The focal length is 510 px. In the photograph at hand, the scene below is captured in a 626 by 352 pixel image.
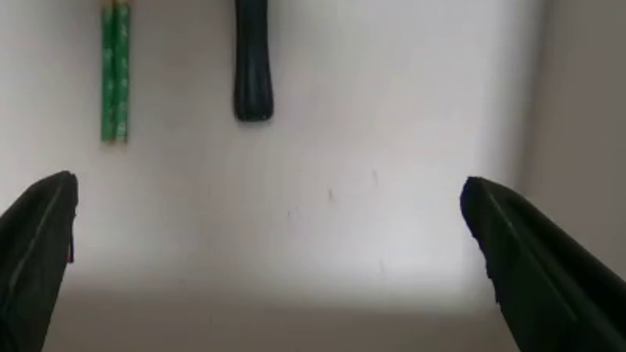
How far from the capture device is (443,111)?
320mm

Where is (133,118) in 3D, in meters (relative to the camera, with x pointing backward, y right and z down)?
(-0.286, -0.103, -0.034)

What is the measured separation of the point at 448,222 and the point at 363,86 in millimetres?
98

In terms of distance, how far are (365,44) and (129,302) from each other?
0.203 metres

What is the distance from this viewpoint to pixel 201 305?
0.960ft

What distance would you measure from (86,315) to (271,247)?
115 mm

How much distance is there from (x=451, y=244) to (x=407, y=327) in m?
0.057

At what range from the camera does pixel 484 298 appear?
0.332 m

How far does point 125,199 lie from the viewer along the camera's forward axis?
0.286 metres

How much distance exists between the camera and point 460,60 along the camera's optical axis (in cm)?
31.8

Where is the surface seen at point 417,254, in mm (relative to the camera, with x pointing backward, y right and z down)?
(-322, 62, 48)

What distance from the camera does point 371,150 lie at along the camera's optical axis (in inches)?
12.36

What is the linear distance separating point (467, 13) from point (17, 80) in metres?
0.257

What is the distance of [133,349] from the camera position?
0.932 feet

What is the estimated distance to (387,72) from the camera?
0.311 metres

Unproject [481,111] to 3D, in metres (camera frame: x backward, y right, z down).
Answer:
(-0.324, 0.098, -0.038)

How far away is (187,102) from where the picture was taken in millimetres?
293

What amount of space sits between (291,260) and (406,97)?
0.383ft
